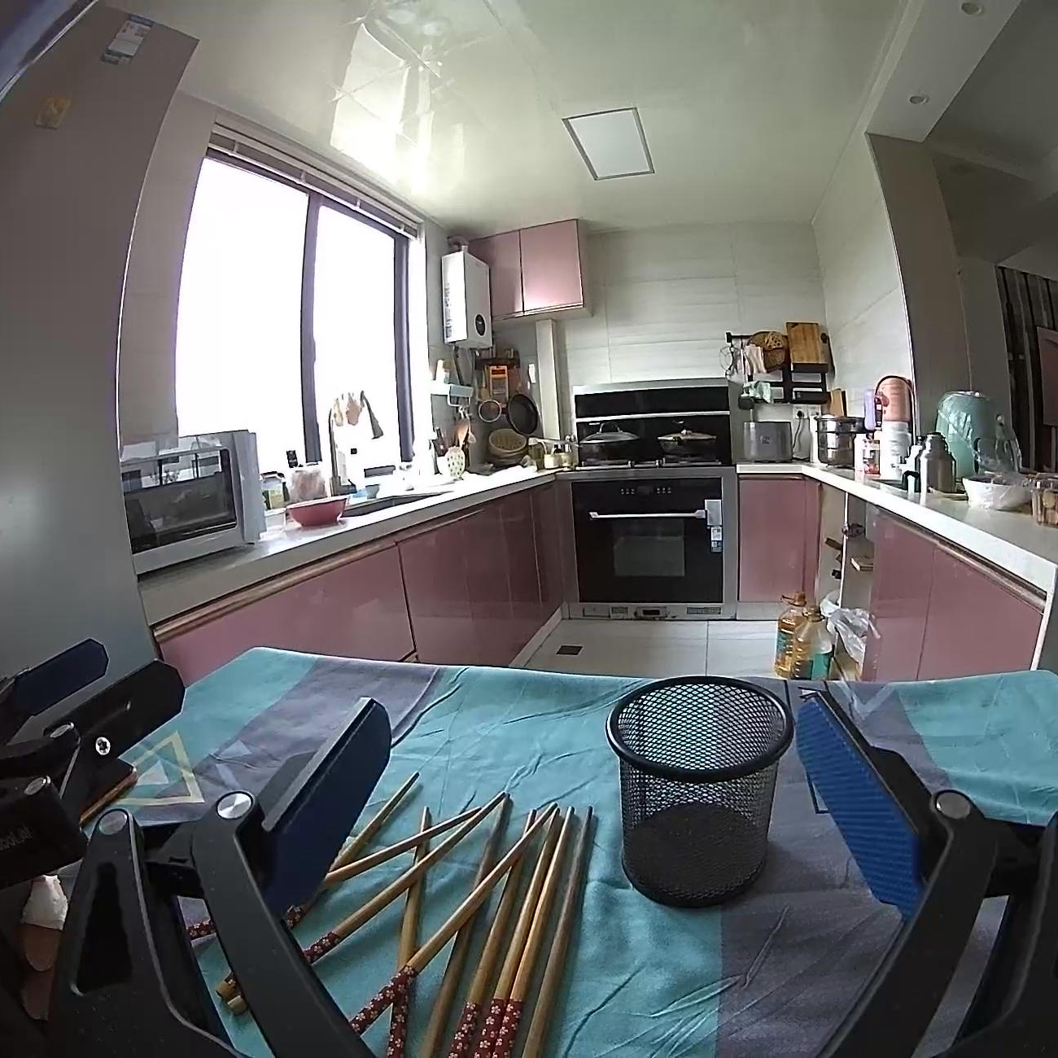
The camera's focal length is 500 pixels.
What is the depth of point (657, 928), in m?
0.196
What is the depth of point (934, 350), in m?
1.377
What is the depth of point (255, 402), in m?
1.399
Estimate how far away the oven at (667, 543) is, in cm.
253.7
